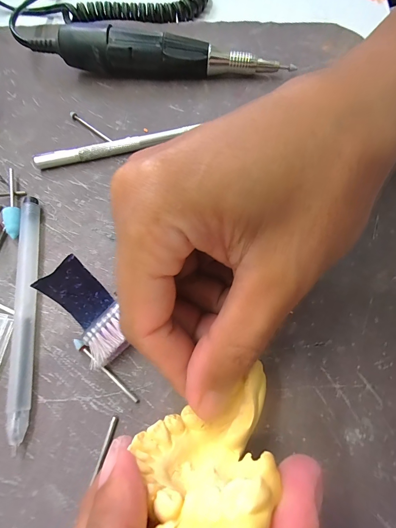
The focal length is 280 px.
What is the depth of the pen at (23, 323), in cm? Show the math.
Edges: (35, 198), (15, 449)
True size across the view ≈ 12.9 cm
Size in the image = √((35 - 15)² + (449 - 198)²) = 252 px
Distance from the camera = focal length · true size / size in the image = 280 · 12.9 / 252 = 14.3 cm
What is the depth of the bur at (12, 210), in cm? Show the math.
Edges: (9, 168), (13, 240)
True size across the view ≈ 4.3 cm
Size in the image = √((13 - 9)² + (240 - 168)²) = 72 px
Distance from the camera = focal length · true size / size in the image = 280 · 4.3 / 72 = 16.7 cm
